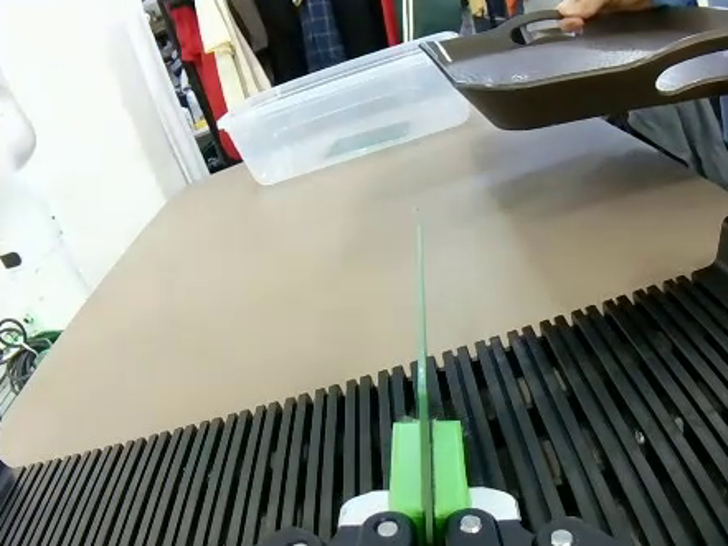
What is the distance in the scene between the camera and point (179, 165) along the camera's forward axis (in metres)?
2.071

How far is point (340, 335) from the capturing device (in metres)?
0.352

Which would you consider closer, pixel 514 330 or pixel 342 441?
pixel 342 441

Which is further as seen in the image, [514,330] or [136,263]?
[136,263]

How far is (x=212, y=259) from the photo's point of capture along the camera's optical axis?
57.4 centimetres

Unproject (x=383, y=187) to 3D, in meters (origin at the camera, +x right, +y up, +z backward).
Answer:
(0.019, 0.086, -0.596)

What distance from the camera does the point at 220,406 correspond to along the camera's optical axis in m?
0.323

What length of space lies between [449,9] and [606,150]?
56.27 inches

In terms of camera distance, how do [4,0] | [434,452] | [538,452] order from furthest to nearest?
1. [4,0]
2. [538,452]
3. [434,452]

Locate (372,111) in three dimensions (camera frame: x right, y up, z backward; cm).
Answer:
(0.8, 19.5, -70.2)

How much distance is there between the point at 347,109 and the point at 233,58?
4.309ft

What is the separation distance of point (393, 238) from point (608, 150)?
0.209 m

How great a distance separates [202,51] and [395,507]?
6.618 feet

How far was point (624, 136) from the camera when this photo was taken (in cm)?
50.3

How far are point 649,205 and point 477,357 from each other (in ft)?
0.612

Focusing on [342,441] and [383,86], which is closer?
[342,441]

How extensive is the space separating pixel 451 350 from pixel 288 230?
0.314 meters

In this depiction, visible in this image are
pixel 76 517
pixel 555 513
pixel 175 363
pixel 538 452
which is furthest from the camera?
pixel 175 363

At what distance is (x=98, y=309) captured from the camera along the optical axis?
1.887 feet

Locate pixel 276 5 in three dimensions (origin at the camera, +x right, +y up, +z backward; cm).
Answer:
(-29.8, 86.9, -180.4)

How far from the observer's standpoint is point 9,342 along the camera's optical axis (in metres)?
0.846

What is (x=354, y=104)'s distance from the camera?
69.1cm

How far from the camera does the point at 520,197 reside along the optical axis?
45.2cm
